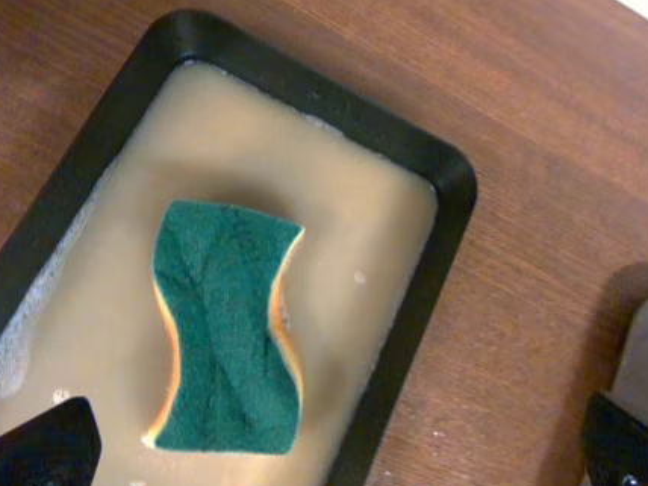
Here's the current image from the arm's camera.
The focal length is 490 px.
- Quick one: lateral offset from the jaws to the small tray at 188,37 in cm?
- 8.3 centimeters left.
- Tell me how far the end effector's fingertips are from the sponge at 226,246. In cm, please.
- 15.5 centimeters.
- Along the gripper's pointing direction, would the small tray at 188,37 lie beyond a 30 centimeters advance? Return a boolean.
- False
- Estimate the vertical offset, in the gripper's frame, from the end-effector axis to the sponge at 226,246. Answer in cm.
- 3.1 centimeters down.
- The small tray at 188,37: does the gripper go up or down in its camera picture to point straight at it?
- Up.
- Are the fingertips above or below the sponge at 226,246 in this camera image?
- Below.
